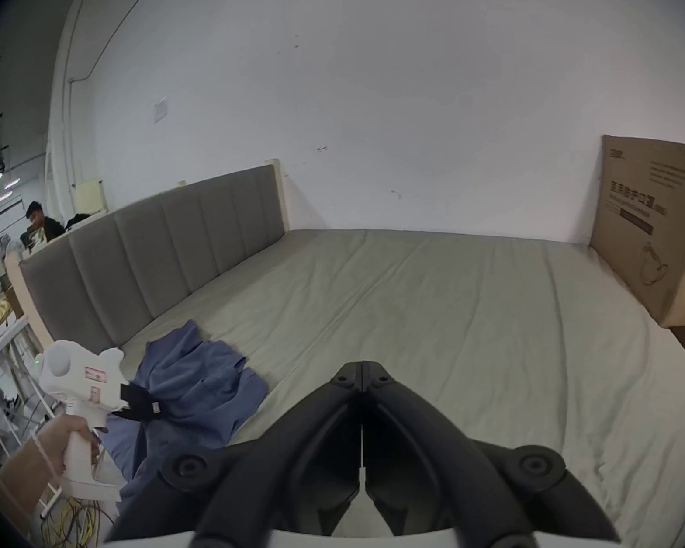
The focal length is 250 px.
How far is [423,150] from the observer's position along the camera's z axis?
2.902 ft

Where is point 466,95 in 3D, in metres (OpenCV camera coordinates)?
(0.466, -0.684, 0.703)

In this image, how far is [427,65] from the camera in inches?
27.58

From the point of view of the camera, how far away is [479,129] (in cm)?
75.1

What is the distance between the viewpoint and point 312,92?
0.93 metres

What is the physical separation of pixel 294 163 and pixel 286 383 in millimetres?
1036

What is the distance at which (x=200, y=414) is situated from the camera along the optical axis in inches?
13.82

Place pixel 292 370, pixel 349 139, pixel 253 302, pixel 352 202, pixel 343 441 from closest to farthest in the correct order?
pixel 343 441, pixel 292 370, pixel 253 302, pixel 349 139, pixel 352 202

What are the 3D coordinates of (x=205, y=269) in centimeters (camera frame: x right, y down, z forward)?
(-50.5, -1.3, 82.6)

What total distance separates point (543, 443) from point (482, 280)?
0.48m

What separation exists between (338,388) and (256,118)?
1.39m

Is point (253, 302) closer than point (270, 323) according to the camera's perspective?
No

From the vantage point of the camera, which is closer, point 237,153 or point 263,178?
point 263,178

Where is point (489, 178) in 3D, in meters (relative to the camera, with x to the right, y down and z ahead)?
(0.586, -0.378, 0.825)

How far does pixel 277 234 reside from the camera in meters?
1.20

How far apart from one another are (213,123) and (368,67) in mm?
978

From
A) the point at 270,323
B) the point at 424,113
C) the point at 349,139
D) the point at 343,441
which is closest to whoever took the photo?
the point at 343,441

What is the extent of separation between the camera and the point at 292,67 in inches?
34.96

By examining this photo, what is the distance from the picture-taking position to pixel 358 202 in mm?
1103

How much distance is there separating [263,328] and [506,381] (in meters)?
0.52

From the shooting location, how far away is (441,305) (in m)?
0.56

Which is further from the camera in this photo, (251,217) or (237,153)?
(237,153)

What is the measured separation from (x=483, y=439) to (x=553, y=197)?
3.214 ft
